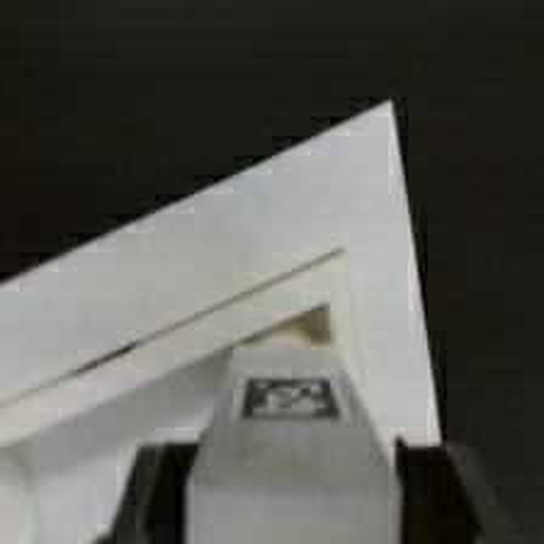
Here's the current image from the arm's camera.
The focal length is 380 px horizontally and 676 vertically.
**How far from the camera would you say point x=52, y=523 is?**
~15.0 centimetres

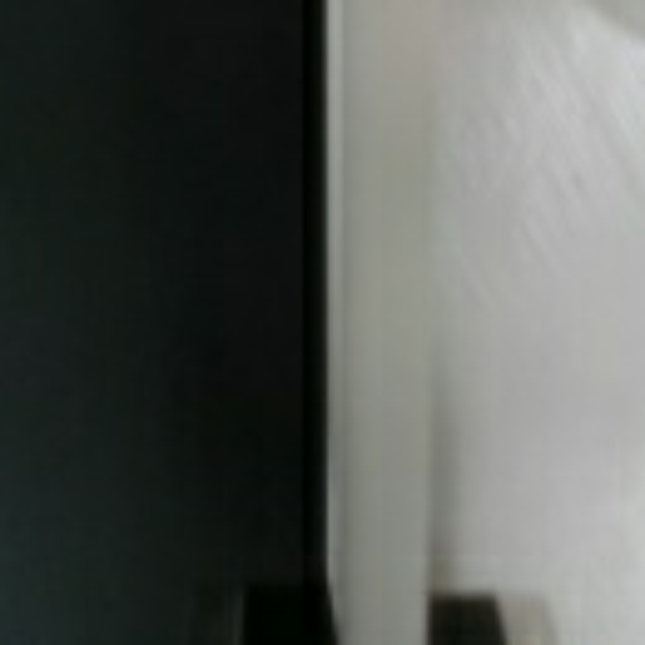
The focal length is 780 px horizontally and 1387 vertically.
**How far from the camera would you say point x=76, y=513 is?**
~9.6 centimetres

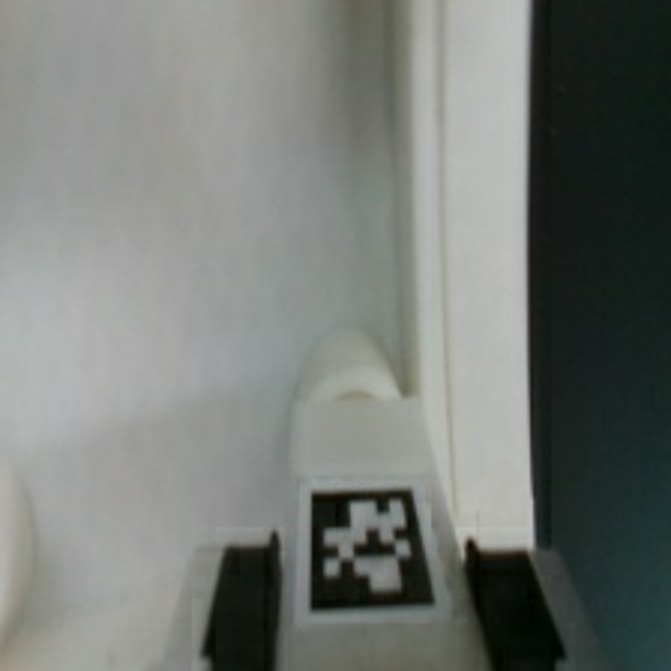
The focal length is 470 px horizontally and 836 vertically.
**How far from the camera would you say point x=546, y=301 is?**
~15.2 centimetres

